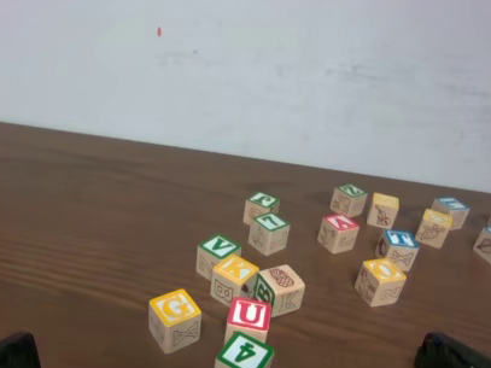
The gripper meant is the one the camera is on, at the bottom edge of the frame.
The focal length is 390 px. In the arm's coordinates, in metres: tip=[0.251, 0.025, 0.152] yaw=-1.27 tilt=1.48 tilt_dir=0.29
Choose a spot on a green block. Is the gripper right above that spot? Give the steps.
Green block: at (247, 354)
Spot straight below the gripper: below the image
Offset right in the image ≈ 0.030 m
Offset up in the image ≈ 0.112 m
Image right, in the arm's axes = (cos(yaw), sin(yaw)) = (cos(-1.27), sin(-1.27)) = (0.296, -0.955)
Image up, in the arm's axes = (-sin(yaw), cos(yaw)) = (0.955, 0.296)
Move = offset right * image right + offset up * image up = 0.030 * (0.296, -0.955) + 0.112 * (0.955, 0.296) = (0.116, 0.005) m
Target = tip + move = (0.251, 0.025) + (0.116, 0.005) = (0.367, 0.030) m
Distance to move = sqrt(0.116^2 + 0.005^2) = 0.116 m
Lined up (within 0.02 m)? 0.116 >= 0.02, so no
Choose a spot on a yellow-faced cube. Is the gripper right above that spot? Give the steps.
Yellow-faced cube: at (437, 221)
Spot straight below the gripper: below the image
Offset right in the image ≈ 0.253 m
Offset up in the image ≈ 0.310 m
Image right, in the arm's axes = (cos(yaw), sin(yaw)) = (cos(-1.27), sin(-1.27)) = (0.296, -0.955)
Image up, in the arm's axes = (-sin(yaw), cos(yaw)) = (0.955, 0.296)
Move = offset right * image right + offset up * image up = 0.253 * (0.296, -0.955) + 0.310 * (0.955, 0.296) = (0.371, -0.150) m
Target = tip + move = (0.251, 0.025) + (0.371, -0.150) = (0.622, -0.125) m
Distance to move = sqrt(0.371^2 + (-0.150)^2) = 0.400 m
Lined up (within 0.02 m)? 0.400 >= 0.02, so no
